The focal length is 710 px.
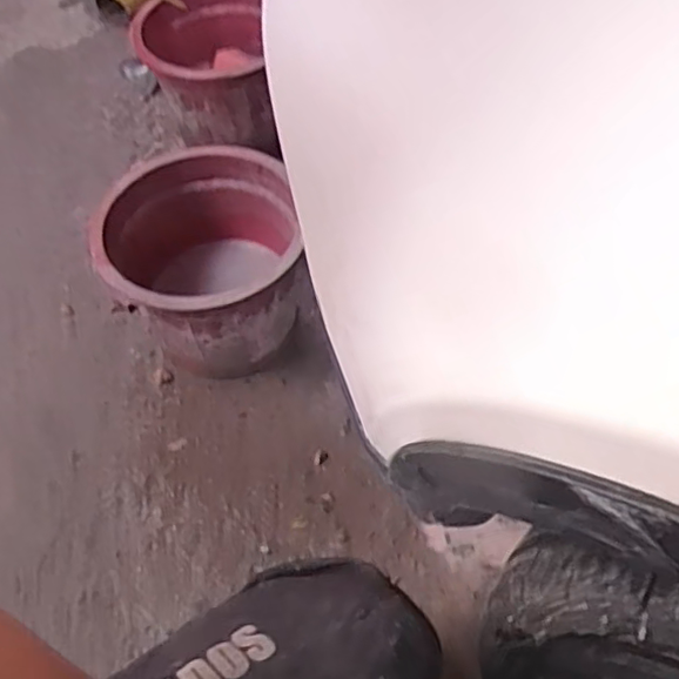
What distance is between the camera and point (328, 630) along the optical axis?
503mm

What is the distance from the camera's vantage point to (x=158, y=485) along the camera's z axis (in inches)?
35.20

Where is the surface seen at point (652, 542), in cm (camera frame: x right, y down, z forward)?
(10.3, 6.7, 23.4)

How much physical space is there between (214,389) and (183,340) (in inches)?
4.58

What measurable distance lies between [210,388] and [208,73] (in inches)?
17.38

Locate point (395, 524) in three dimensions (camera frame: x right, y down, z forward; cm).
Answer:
(7.0, 23.3, 89.2)

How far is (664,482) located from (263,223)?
0.83 m

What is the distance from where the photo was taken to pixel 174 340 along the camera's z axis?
88.9 centimetres

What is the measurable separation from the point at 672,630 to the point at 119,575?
0.67 metres

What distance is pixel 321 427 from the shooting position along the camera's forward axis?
0.94 m

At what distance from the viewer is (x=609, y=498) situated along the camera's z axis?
9.41 inches

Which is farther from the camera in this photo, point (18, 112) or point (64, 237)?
point (18, 112)

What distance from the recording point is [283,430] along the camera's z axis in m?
0.94

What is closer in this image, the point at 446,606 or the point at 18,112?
the point at 446,606

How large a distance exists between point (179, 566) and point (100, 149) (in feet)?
2.34

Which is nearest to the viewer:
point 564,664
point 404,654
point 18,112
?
point 564,664

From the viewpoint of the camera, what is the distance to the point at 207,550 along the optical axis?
85.0 centimetres

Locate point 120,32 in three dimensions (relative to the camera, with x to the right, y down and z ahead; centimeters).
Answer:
(-38.9, -54.5, 125.7)

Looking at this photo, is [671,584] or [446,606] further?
[446,606]

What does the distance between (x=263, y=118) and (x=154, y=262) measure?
280mm

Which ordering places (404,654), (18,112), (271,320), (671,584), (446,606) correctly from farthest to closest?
1. (18,112)
2. (271,320)
3. (446,606)
4. (404,654)
5. (671,584)

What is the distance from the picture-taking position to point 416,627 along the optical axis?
1.736 ft

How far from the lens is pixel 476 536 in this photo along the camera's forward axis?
34.73 inches
